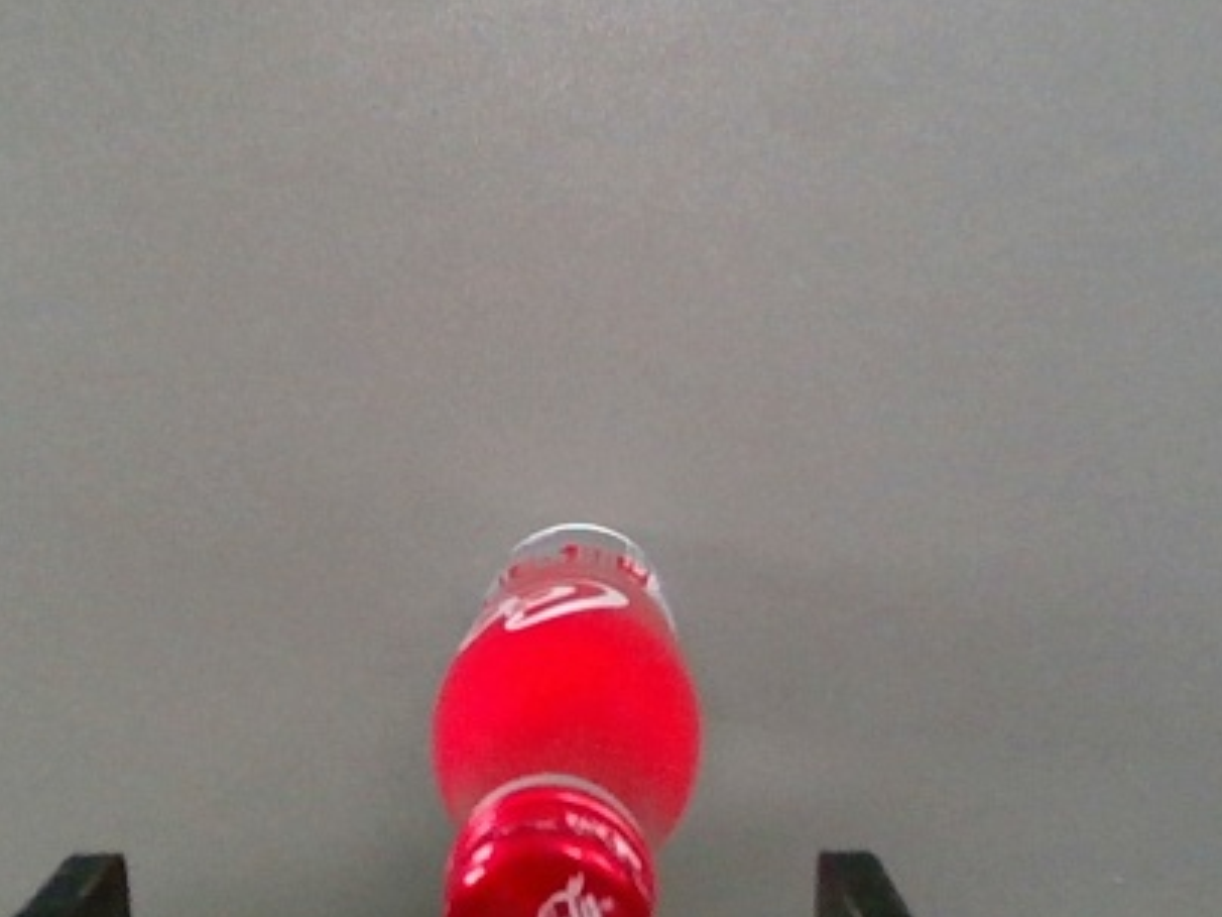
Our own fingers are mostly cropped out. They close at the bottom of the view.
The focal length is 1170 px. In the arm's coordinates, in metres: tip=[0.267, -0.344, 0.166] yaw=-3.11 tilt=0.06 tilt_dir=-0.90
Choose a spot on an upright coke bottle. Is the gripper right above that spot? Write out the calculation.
Upright coke bottle: pixel (567, 806)
Spot straight below the gripper: (461, 874)
Error right in the picture ≈ 0.014 m
Error up in the picture ≈ 0.011 m
Picture right, in the arm's axes = (cos(yaw), sin(yaw)) = (cos(-3.11), sin(-3.11)) = (-1.000, -0.032)
Picture up, in the arm's axes = (-sin(yaw), cos(yaw)) = (0.032, -1.000)
Move = error right × picture right + error up × picture up = 0.014 × (-1.000, -0.032) + 0.011 × (0.032, -1.000) = (-0.014, -0.011) m
Goal = tip + move = (0.267, -0.344) + (-0.014, -0.011) = (0.253, -0.355) m
Length of the move = √((-0.014)² + (-0.011)²) = 0.018 m
Lined up (within 0.02 m)? 0.018 < 0.02, so yes
